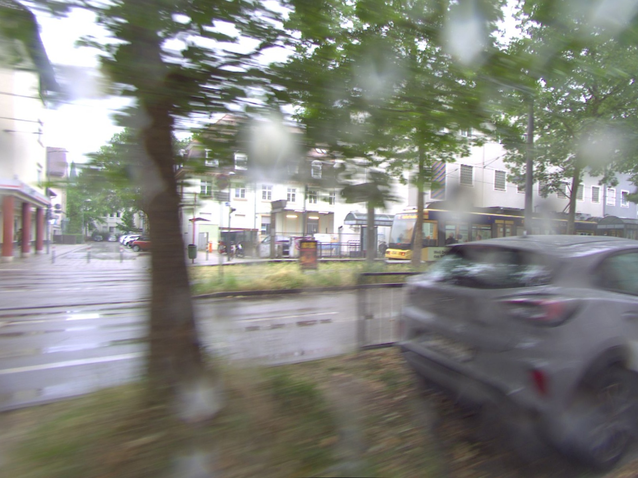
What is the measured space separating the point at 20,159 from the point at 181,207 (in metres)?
24.4

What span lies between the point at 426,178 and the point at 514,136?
84.4 ft

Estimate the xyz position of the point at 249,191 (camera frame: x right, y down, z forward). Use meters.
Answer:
(-0.70, -0.46, 4.03)

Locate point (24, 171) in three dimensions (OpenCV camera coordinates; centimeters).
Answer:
(-1626, -361, 2293)

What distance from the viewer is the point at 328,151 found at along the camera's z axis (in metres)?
4.09

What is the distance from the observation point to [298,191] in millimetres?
3906

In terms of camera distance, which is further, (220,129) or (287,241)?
(287,241)

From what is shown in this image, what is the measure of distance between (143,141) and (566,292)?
9.91 ft

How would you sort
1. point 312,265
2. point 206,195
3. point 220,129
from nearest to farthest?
point 220,129
point 206,195
point 312,265

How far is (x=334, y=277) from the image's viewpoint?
11765 mm

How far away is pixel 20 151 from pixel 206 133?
78.3ft

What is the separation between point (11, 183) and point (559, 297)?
23889 millimetres

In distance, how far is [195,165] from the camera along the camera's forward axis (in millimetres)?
3813

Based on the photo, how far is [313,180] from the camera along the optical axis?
390 centimetres

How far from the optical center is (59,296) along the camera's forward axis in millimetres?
9203

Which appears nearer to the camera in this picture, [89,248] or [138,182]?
[138,182]

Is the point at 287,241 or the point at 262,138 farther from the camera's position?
the point at 287,241

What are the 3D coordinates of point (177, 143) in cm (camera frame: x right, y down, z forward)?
(-114, -75, 328)

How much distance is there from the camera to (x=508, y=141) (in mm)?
3941

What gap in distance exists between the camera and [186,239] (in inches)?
108

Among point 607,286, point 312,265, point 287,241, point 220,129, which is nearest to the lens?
point 607,286

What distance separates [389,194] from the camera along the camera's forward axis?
2944 cm

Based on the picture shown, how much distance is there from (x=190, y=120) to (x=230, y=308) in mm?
7587
